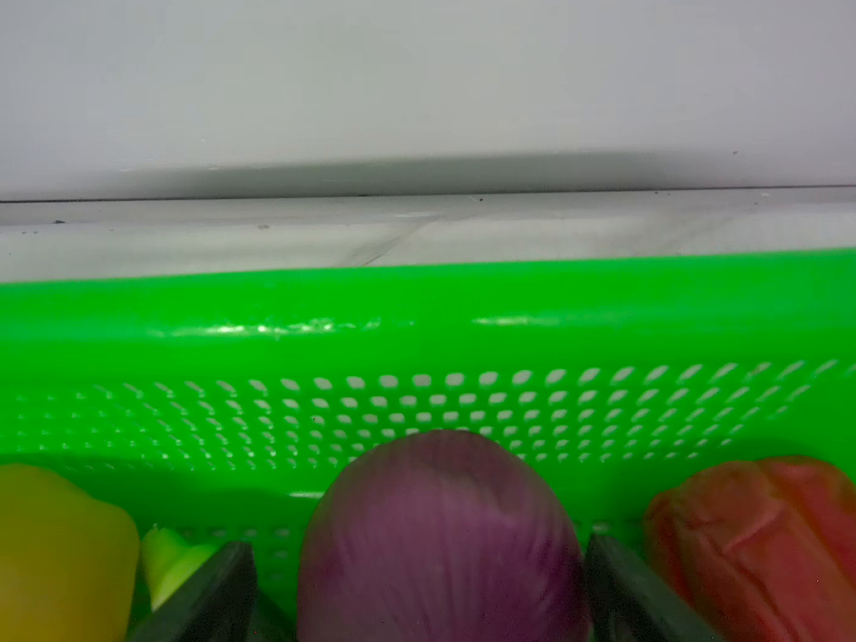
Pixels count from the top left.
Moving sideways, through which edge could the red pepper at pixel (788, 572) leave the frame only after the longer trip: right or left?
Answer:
Left
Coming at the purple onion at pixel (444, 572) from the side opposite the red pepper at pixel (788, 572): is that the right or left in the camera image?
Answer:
Left
